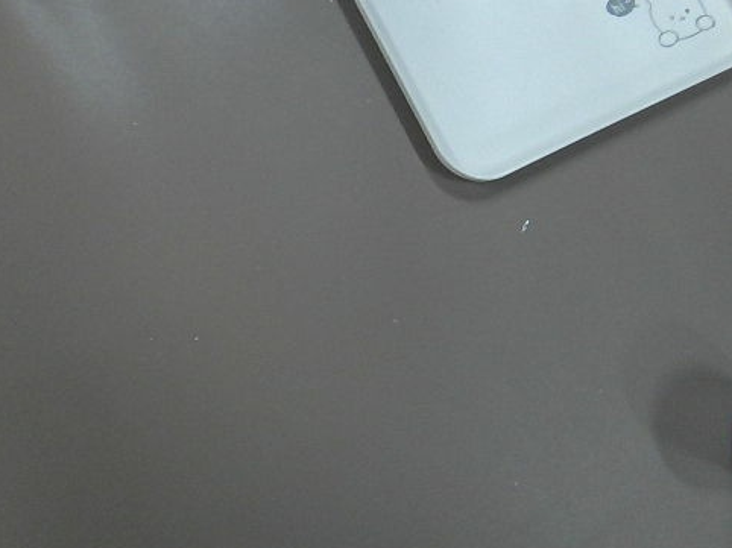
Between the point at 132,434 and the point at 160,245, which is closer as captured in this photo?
the point at 132,434

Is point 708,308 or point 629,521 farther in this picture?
point 708,308

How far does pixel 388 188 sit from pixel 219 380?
6.24 inches

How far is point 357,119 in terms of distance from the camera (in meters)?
0.453

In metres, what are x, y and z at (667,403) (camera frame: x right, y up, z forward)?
(0.197, -0.084, 0.475)

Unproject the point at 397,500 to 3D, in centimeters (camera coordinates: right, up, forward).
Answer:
(1.7, -12.9, 40.9)

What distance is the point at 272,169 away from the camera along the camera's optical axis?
42.9 centimetres

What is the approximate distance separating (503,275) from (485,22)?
18.3cm

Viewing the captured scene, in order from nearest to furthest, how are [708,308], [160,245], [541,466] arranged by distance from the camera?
[160,245], [541,466], [708,308]

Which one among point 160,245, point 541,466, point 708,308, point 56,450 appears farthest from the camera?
point 708,308

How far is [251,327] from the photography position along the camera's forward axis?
1.329 feet

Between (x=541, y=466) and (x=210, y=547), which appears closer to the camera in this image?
(x=210, y=547)

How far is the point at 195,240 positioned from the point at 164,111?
3.23 inches

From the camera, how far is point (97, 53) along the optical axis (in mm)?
412

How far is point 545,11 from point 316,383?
0.318m

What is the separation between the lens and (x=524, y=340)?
1.490 feet

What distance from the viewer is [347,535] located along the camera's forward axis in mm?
397

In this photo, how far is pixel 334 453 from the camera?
1.327 ft

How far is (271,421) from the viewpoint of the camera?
39.8cm

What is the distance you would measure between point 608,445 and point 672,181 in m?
0.196

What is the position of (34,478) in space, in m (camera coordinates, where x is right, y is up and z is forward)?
(-0.169, -0.105, 0.357)

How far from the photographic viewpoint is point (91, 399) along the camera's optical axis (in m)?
0.373

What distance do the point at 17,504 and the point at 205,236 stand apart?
17.0cm
